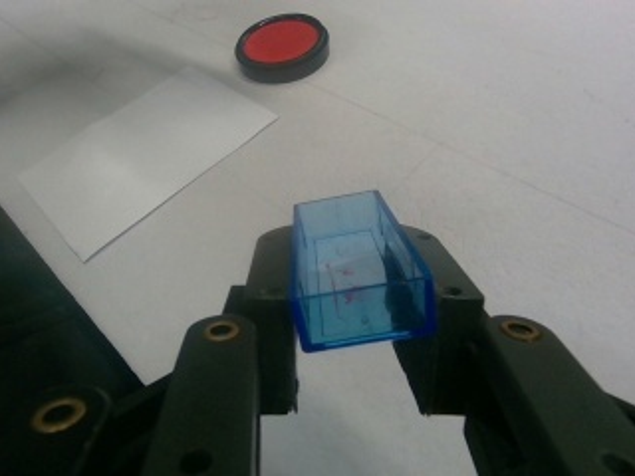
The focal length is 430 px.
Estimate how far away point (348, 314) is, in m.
0.074
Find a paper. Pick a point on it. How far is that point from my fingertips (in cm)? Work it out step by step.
Where the fingertips would meet: pixel (338, 262), depth ≈ 11.2 cm
Paper: pixel (127, 163), depth ≈ 27.7 cm
Forward = object depth - fingertip depth = 27.7 - 11.2 = 16.5 cm
Right of the fingertips ≈ -12.3 cm
Down from the fingertips ≈ -5.4 cm
Distance = sqrt(forward^2 + right^2 + down^2) = sqrt(16.5^2 + (-12.3)^2 + (-5.4)^2) = 21.3 cm
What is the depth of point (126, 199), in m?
0.260
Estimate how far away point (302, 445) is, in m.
0.169
